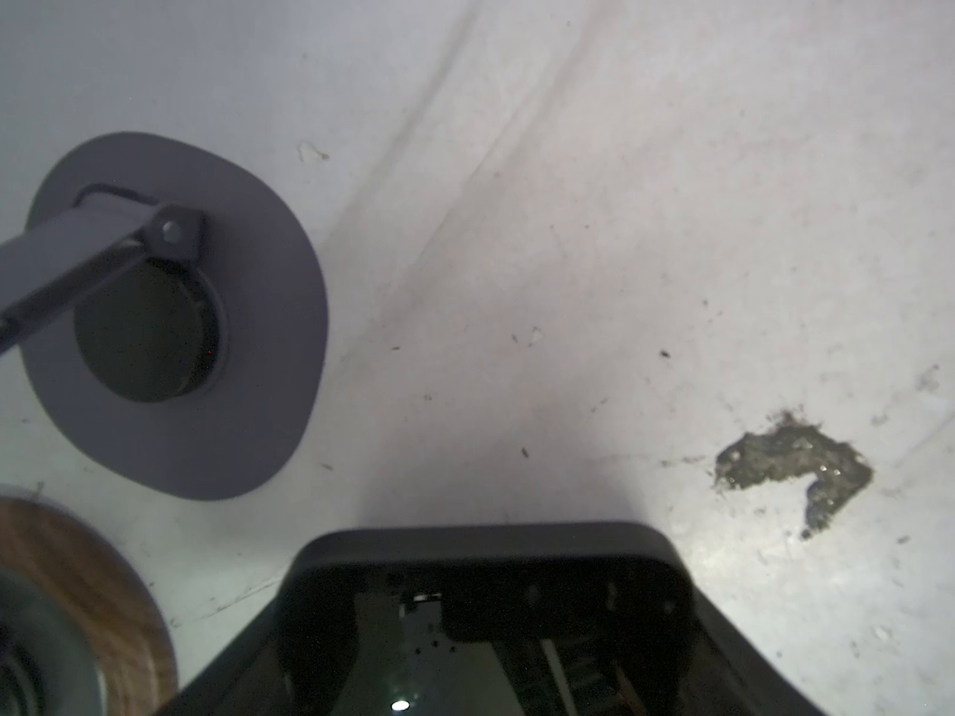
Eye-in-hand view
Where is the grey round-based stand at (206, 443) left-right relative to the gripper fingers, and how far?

left: 7.3cm

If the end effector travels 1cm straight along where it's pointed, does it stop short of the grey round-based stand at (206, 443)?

yes

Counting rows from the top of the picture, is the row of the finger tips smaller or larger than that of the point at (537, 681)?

smaller

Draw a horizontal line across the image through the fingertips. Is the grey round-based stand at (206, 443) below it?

no

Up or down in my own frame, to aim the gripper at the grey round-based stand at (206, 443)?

up

